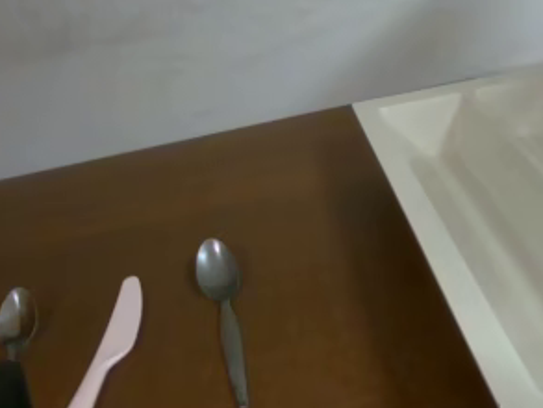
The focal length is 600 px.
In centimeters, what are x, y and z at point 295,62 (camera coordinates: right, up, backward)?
(2.5, 14.4, -60.6)

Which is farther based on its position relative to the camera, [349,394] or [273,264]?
[273,264]

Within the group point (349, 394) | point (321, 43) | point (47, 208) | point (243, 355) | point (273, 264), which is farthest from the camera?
point (321, 43)

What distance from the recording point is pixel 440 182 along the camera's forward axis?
1.531ft

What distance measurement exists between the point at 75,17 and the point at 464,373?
46.9 cm

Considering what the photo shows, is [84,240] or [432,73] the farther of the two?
[432,73]

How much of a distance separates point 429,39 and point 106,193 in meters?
0.35

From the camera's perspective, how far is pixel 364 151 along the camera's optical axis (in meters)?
0.53

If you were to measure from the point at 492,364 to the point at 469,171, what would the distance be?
244 millimetres

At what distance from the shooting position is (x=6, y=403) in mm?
94

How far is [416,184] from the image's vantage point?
1.246 ft

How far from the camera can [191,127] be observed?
63.2 centimetres

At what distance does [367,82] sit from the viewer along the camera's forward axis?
621 millimetres

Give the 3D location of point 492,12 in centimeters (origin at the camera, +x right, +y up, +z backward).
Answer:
(22.7, 19.7, -59.3)

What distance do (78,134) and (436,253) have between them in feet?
1.41

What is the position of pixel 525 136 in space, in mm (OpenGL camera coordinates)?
(215, 57, -492)

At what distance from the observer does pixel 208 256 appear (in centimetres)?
40.8

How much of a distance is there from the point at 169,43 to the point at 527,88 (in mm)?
335

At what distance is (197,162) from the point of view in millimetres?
577

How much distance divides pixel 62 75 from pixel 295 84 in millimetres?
229

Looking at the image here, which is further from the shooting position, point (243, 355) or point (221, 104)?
point (221, 104)

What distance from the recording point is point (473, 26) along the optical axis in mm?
600

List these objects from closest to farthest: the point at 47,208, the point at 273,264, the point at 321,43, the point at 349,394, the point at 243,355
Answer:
the point at 349,394, the point at 243,355, the point at 273,264, the point at 47,208, the point at 321,43
